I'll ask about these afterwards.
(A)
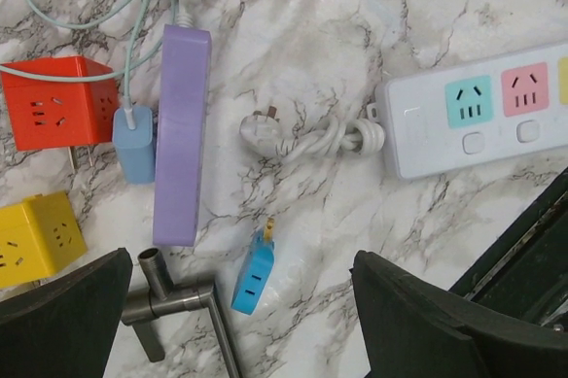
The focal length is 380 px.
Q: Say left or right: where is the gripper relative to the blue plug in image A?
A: Right.
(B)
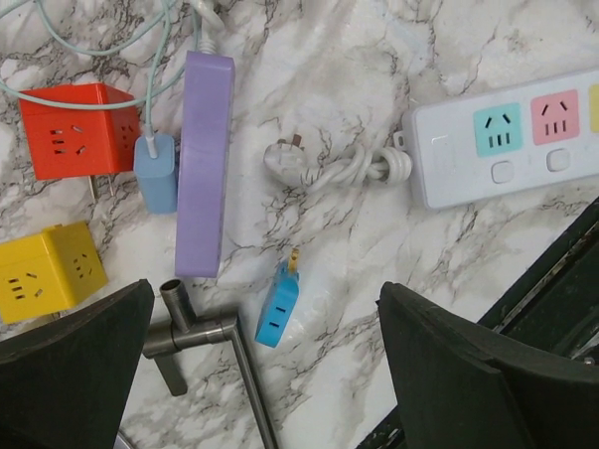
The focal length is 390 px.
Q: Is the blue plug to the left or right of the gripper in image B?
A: Left.
